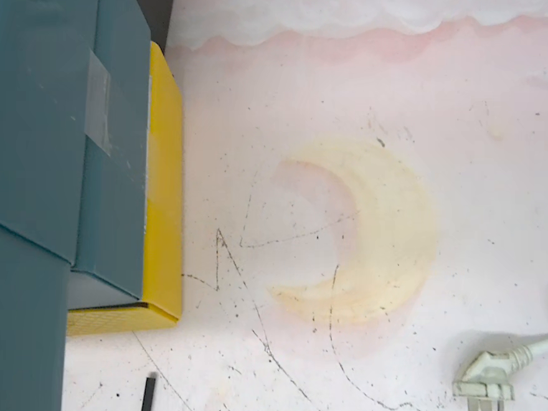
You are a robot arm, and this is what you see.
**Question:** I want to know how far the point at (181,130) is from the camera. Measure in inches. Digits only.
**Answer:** 15.1

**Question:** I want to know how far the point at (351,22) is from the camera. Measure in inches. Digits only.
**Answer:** 16.7

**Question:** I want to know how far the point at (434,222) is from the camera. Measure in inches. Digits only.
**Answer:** 13.3

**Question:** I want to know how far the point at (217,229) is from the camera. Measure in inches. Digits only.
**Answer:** 14.1

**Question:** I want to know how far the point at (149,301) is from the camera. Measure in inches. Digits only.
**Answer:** 10.4

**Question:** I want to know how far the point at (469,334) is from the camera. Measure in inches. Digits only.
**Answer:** 11.9

